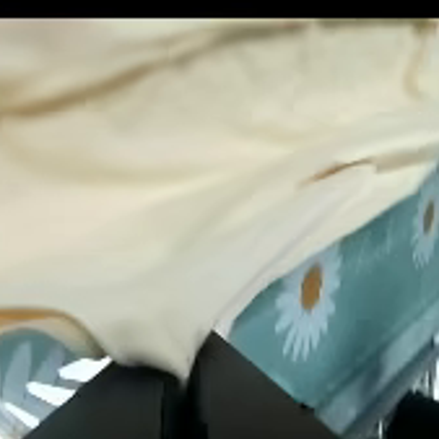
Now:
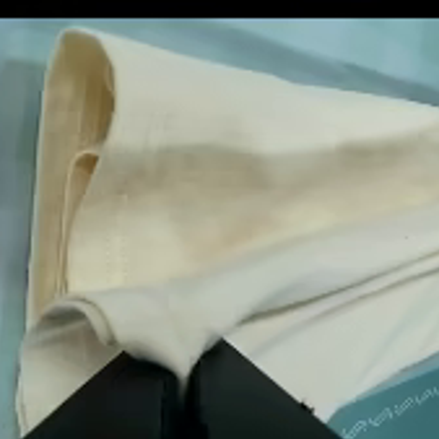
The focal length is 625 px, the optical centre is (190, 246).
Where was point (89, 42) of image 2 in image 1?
out of view
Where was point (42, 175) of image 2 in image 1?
out of view
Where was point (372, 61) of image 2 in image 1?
out of view
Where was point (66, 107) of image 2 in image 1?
out of view
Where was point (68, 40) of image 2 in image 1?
out of view
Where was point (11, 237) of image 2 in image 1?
out of view
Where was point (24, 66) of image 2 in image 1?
out of view
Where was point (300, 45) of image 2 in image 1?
out of view
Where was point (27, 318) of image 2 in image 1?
out of view
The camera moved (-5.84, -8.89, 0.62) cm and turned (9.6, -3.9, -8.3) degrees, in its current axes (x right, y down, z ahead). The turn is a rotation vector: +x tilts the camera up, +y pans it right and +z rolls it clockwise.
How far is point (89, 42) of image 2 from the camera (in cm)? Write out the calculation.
Match in image 1: out of view, so can't triangulate
Depth ≈ 17.9 cm
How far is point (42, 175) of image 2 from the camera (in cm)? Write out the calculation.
Match in image 1: out of view, so can't triangulate
Depth ≈ 17.8 cm
